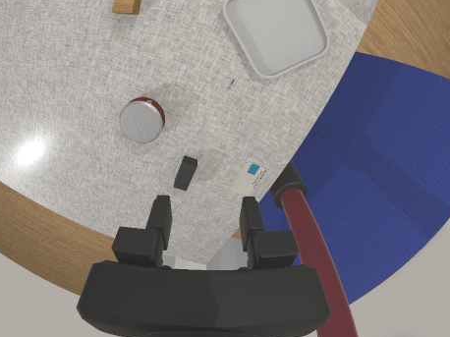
Distance from the claw tips to the can is estimated at 28cm.
I need to move sideways to line up with the box near (186, 173), and the move is 4cm left.
In the plane perpendicular to the gripper's axis, the tool must move to align with the tray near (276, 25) by 12cm right and 14cm up.
Measured at the fingertips, my distance to the block near (127, 3) is 33cm.
Seen from the wrist camera, the spot at pixel (180, 219) sits off the gripper axis vertically, at 32cm down.
